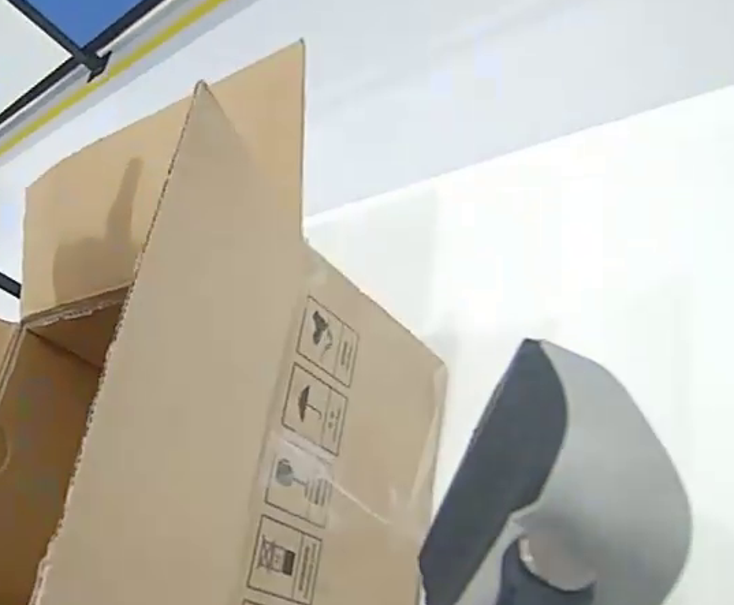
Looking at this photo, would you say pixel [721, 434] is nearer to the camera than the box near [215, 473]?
No
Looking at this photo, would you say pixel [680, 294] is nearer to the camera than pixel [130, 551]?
No
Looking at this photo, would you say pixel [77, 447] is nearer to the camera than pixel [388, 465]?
No
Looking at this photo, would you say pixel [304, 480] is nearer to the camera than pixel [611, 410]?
No
